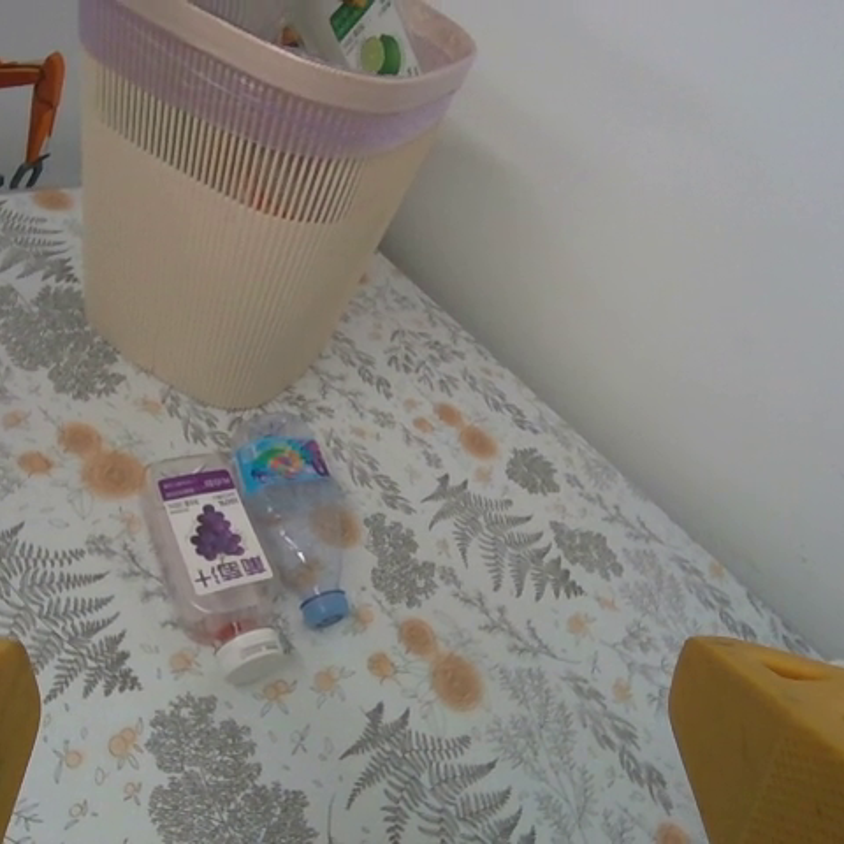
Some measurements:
Operator: If a hook dragged the grape-label bottle located at (220, 579) horizontally until it lined up with the picture's centre, would it move right or left?
a: left
b: right
Robot: b
Operator: If the arm reached for the image centre instead of the bin located at (248, 167), which way would it need to shift to reach the bin located at (248, 167), left or right?
a: left
b: right
Robot: a
Operator: Which way should a virtual pan shift the view, right or left, so that the grape-label bottle located at (220, 579) drifts toward the edge?
a: right
b: left
Robot: a
